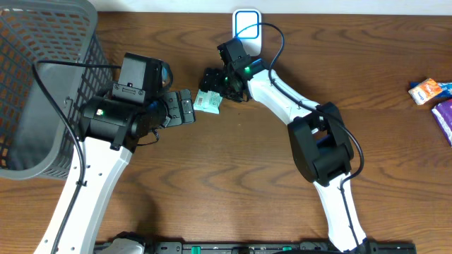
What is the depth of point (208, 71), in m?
0.88
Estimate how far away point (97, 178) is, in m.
0.41
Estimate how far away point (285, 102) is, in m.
0.61
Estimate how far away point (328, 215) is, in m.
0.66
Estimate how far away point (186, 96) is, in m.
0.62
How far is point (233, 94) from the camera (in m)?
0.89
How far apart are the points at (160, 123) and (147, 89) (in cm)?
9.9
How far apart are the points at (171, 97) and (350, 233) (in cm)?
44.9
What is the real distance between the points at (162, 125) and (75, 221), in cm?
25.6
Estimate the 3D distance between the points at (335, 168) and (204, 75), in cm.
44.6
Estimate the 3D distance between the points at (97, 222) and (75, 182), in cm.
6.3
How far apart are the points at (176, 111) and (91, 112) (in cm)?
19.1
